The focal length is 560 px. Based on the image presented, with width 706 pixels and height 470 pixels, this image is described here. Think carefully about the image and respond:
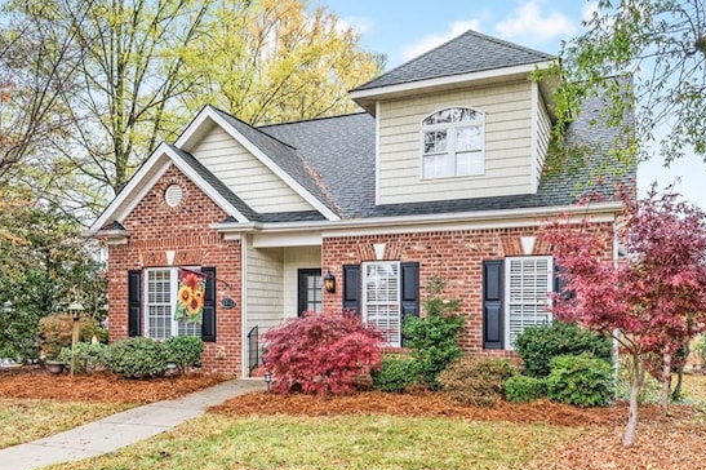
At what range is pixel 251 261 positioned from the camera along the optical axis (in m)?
11.7

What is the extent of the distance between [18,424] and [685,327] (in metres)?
8.64

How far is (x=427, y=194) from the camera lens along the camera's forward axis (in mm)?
10892

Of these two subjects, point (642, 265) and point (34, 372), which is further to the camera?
point (34, 372)

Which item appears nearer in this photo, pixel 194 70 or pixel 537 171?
pixel 537 171

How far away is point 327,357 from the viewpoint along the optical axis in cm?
909

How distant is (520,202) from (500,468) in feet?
18.1

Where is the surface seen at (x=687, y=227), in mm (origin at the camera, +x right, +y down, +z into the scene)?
(3546, -75, 5863)

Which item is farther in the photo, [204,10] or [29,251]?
[204,10]

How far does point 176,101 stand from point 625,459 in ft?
56.3

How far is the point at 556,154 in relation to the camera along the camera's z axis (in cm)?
1073

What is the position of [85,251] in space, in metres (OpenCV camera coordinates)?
(-6.71, 0.41, 14.10)

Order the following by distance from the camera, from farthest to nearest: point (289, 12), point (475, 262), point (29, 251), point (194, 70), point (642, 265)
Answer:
1. point (289, 12)
2. point (194, 70)
3. point (29, 251)
4. point (475, 262)
5. point (642, 265)

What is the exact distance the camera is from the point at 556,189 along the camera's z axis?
1004 cm

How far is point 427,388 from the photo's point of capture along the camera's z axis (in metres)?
9.38

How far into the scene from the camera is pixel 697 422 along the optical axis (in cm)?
729

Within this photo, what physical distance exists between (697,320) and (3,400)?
34.0 feet

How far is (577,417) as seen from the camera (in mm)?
7489

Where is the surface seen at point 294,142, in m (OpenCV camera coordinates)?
(-1.52, -2.41, 14.65)

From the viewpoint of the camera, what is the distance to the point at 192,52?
56.4 feet

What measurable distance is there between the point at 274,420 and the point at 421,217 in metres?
4.43

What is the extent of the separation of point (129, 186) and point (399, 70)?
249 inches

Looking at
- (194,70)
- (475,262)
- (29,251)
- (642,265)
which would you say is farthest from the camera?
(194,70)
